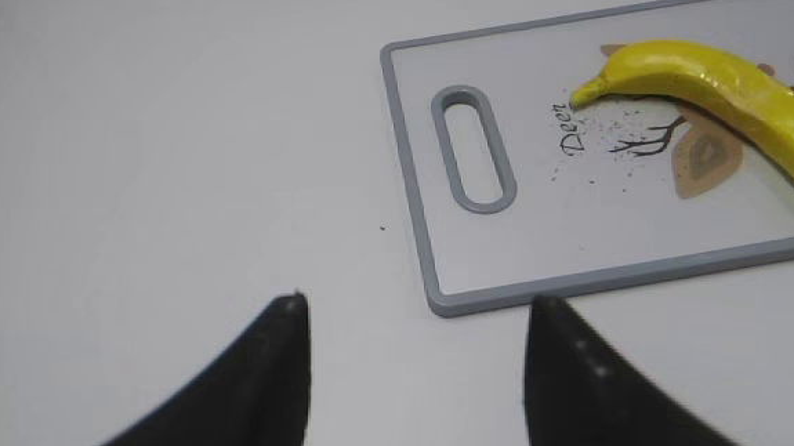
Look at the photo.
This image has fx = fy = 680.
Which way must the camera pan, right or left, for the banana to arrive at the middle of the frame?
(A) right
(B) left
A
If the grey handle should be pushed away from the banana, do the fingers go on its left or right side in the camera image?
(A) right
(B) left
A
